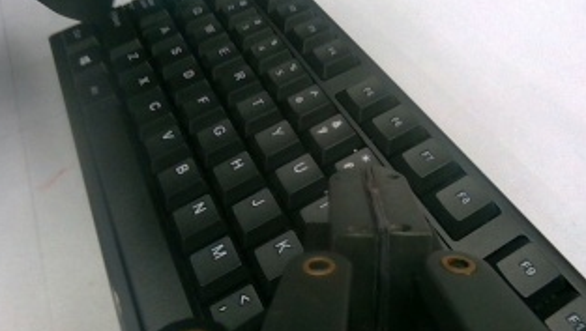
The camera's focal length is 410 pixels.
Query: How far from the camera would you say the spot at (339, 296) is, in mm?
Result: Around 61 millimetres.
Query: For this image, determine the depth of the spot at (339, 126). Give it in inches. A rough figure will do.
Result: Somewhere near 6 inches.
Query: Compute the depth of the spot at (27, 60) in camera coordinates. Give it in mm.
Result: Roughly 238 millimetres.
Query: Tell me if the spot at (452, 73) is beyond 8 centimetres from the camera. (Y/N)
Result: Y
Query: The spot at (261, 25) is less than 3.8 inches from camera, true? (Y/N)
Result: N
